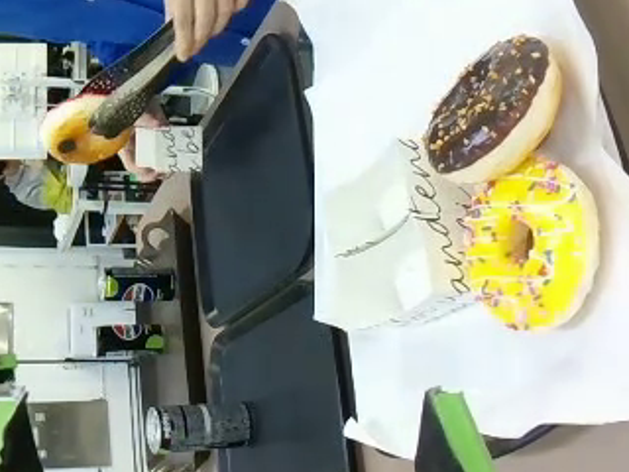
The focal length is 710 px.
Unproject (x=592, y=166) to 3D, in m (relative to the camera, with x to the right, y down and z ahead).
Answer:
(0.142, -0.034, 0.342)

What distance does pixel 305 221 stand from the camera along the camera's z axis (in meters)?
0.679

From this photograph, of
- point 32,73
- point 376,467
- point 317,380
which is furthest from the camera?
point 32,73

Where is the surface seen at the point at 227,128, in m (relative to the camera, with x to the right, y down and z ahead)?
(-0.107, -0.133, 0.871)

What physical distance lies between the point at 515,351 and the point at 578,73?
15.9 centimetres

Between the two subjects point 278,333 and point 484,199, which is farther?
point 278,333

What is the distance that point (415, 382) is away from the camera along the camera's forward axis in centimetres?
47.5

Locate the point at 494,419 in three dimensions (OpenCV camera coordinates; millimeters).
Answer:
(107, 107, 400)

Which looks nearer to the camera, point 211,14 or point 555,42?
point 555,42

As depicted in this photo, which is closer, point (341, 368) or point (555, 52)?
point (555, 52)

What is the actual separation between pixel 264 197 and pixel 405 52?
0.307 m

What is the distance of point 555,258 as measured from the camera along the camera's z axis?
34.3 centimetres

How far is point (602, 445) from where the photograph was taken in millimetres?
357

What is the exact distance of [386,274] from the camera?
45.2 cm

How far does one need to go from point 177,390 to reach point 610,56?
2.695 ft

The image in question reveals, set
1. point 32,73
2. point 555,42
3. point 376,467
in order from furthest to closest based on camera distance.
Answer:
point 32,73 > point 376,467 > point 555,42

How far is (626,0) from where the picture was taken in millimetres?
345

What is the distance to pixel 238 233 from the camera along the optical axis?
2.724 feet

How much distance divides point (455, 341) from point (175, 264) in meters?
0.649

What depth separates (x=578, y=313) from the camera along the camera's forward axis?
355 mm

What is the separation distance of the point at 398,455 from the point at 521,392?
0.362ft

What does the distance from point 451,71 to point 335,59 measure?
0.153m

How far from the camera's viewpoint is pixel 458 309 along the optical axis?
0.445 metres
